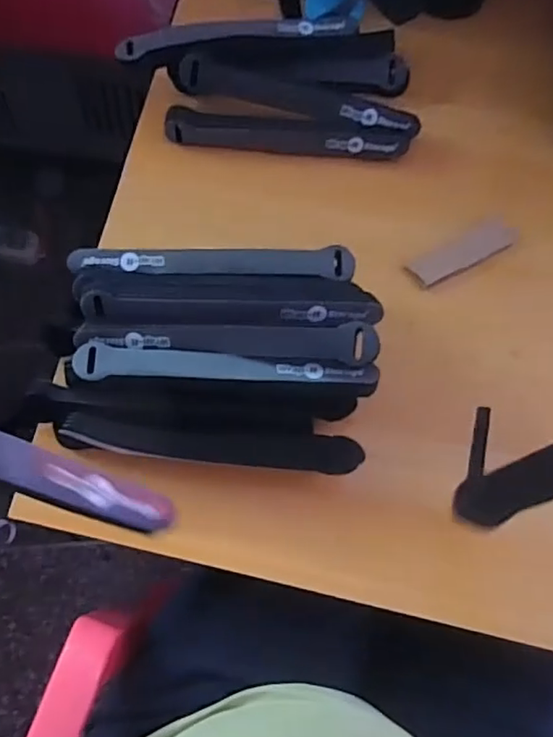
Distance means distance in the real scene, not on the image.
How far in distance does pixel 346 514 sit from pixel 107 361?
21.5 centimetres

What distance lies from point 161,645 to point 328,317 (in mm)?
291

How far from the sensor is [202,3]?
24.75 inches

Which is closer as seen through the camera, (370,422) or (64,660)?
(64,660)

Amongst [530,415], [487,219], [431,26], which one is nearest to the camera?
[530,415]

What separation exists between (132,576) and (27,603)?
173 mm

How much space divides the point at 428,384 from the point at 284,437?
138 mm

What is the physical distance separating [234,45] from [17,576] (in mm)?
759

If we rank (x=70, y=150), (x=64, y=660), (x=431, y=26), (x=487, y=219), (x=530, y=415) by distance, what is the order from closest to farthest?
(x=64, y=660)
(x=530, y=415)
(x=487, y=219)
(x=431, y=26)
(x=70, y=150)

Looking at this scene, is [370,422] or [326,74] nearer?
[370,422]

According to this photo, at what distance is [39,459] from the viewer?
0.805 feet

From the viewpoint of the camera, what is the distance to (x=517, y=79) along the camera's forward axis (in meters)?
0.604

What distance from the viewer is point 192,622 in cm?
45.0

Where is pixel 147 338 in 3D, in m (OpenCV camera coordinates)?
(-0.088, -0.018, 0.388)

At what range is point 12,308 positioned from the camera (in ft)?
3.389

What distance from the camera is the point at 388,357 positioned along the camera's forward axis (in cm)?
49.7

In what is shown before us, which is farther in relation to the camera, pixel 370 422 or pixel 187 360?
pixel 370 422

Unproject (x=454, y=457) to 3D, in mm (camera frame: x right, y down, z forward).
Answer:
(129, 69, 440)

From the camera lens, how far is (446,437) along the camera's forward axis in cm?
45.1

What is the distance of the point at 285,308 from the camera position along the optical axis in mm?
399

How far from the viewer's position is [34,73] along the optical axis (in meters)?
1.068

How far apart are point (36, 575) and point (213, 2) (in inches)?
30.59

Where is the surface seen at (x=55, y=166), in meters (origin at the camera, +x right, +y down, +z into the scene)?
(-0.428, -0.379, 1.129)
